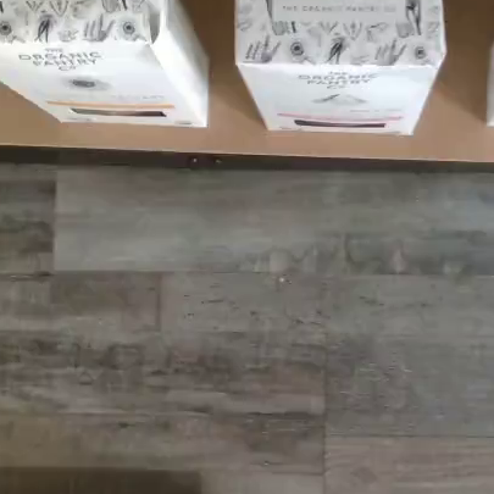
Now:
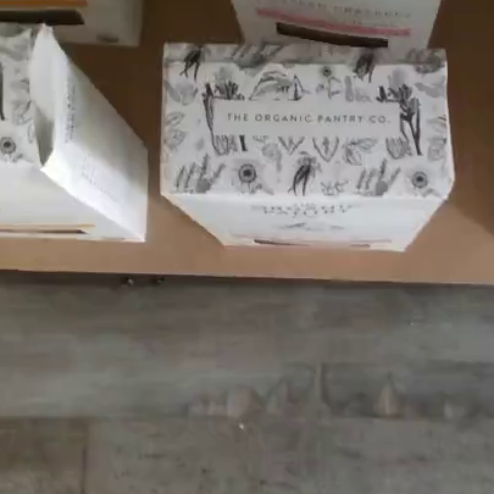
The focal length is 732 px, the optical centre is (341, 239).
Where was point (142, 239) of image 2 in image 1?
[204, 125]
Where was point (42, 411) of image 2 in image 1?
[124, 267]
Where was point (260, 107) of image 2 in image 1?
[305, 1]
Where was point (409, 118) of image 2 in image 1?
[412, 8]
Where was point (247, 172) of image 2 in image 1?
[296, 48]
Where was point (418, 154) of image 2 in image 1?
[419, 34]
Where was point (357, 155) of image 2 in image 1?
[375, 35]
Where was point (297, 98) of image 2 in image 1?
out of view
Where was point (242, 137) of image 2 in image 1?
[293, 22]
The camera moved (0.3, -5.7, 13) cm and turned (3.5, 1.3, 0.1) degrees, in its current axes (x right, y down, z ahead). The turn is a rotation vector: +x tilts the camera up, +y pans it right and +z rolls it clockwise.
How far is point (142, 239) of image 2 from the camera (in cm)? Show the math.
Same point in image 1: (204, 125)
Lens distortion: small
Without the rotation = (204, 125) rotated by (-3.5, -1.3, -0.1) degrees = (188, 170)
Disparity in y = 170 - 239 = -69 px
Pixels from centre = 170 - 239 = -69 px
Depth = (focal length * move down - pixels from centre * move ahead) / disparity = (732 * (-5.7) - (-69) * 13) / (-69) = (-4172.4 - (-897)) / (-69) = -3275.4 / (-69) = 47.5 cm
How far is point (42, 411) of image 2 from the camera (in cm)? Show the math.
Same point in image 1: (124, 267)
Lens distortion: small
Without the rotation = (124, 267) rotated by (-3.5, -1.3, -0.1) degrees = (105, 313)
Disparity in y = 313 - 411 = -98 px
Pixels from centre = 313 - 239 = 74 px
Depth = (focal length * move down - pixels from centre * move ahead) / disparity = (732 * (-5.7) - 74 * 13) / (-98) = (-4172.4 - 962) / (-98) = -5134.4 / (-98) = 52.4 cm
